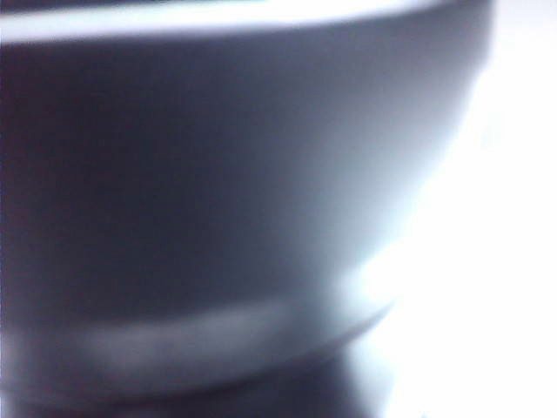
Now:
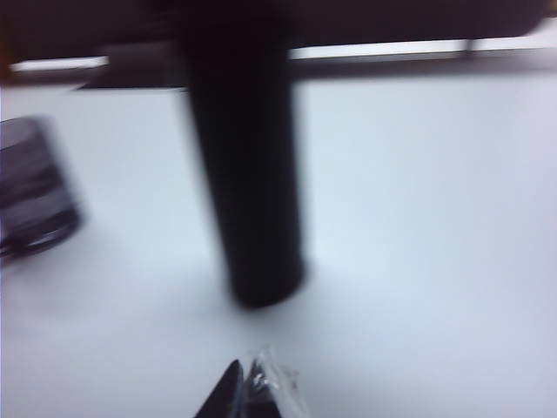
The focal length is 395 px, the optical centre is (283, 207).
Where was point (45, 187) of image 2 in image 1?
out of view
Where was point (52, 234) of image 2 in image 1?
out of view
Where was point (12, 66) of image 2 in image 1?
out of view
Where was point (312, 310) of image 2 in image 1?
out of view
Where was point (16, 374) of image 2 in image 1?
out of view
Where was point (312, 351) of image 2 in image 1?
out of view
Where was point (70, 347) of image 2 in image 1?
out of view
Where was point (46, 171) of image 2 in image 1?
out of view
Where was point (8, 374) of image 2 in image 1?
out of view
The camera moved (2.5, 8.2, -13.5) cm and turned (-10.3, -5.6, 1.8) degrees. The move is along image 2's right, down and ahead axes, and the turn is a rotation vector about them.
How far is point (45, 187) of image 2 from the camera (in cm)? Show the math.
Same point in image 1: out of view, so can't triangulate
Estimated depth ≈ 33.8 cm
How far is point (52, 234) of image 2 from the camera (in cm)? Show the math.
Same point in image 1: out of view, so can't triangulate
Estimated depth ≈ 35.6 cm
